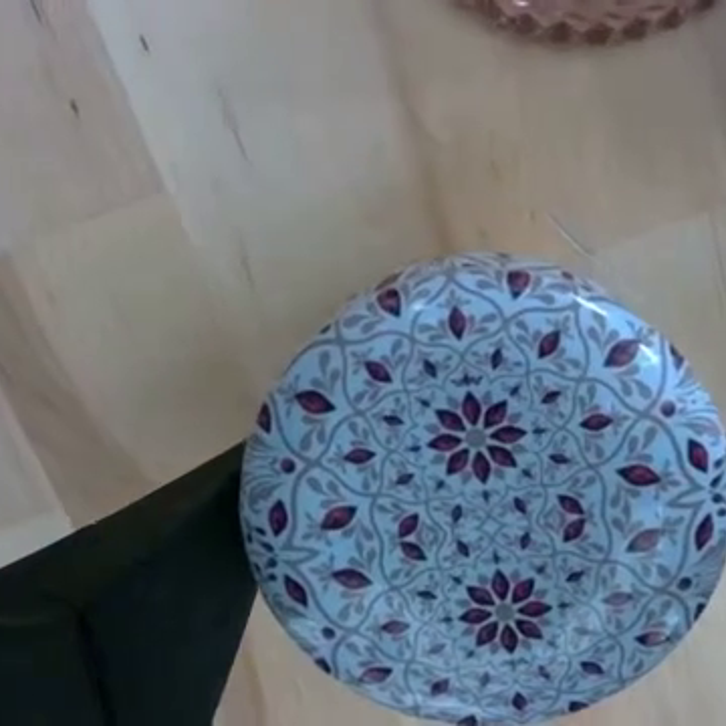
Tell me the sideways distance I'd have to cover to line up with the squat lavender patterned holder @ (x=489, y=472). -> 0.2 inches to the left
